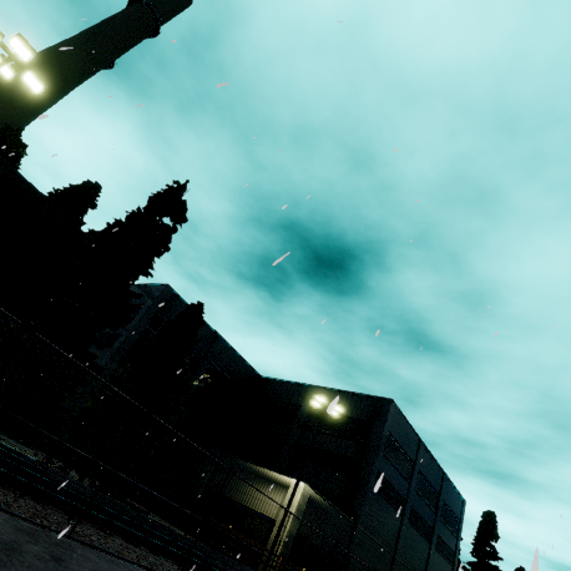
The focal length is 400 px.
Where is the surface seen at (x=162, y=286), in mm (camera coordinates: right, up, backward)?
(-11219, 5, -37223)

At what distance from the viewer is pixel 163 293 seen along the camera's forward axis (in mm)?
36835

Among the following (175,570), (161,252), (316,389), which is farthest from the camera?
(316,389)

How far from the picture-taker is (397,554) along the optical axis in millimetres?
35724

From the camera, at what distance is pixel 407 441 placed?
3839 cm

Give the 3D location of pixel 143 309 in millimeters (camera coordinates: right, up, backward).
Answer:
(-12383, -2070, -35876)

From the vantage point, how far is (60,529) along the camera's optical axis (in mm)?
6953

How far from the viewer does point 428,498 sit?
42.1 m

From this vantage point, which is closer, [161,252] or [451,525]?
[161,252]

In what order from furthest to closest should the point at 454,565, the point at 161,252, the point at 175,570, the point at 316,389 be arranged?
the point at 454,565 > the point at 316,389 > the point at 161,252 > the point at 175,570

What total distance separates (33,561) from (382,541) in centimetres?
3640

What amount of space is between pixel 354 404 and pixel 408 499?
9.67m

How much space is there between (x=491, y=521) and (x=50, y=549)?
243ft

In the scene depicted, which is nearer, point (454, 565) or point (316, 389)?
point (316, 389)

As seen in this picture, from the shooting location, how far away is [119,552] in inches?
302

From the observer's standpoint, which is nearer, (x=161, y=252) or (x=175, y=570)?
(x=175, y=570)

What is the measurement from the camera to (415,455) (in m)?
39.7

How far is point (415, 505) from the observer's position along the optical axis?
1553 inches

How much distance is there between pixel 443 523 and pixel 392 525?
12982 millimetres

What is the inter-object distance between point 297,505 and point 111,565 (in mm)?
21994

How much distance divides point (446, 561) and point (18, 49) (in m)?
55.9

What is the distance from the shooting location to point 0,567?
12.1ft

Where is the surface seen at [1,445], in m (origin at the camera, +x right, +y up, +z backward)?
(-8.41, -4.72, -12.63)
